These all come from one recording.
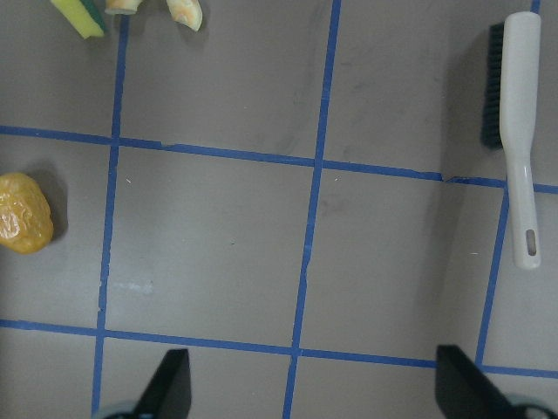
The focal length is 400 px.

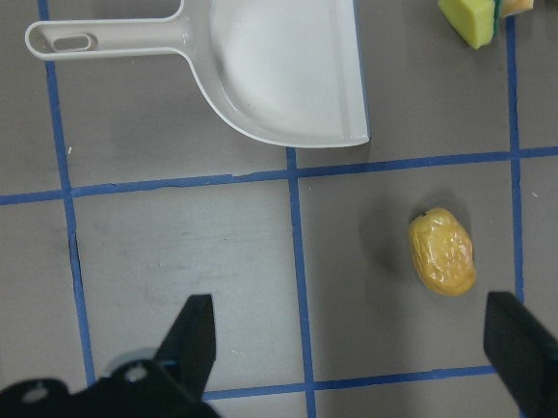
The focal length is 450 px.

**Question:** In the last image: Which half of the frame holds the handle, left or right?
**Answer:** left

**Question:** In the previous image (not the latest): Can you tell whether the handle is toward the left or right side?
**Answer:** right

